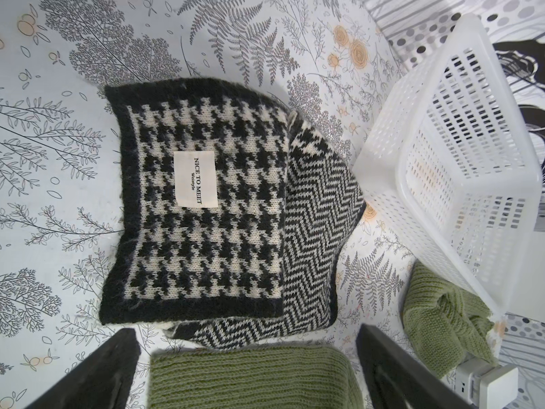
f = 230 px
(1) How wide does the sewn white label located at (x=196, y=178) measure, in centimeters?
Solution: Roughly 4.1cm.
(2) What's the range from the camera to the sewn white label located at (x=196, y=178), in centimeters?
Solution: Close to 21.2cm.
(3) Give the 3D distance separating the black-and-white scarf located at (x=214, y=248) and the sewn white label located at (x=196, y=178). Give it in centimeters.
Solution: About 6.3cm apart.
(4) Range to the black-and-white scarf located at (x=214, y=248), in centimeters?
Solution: Around 21.4cm.
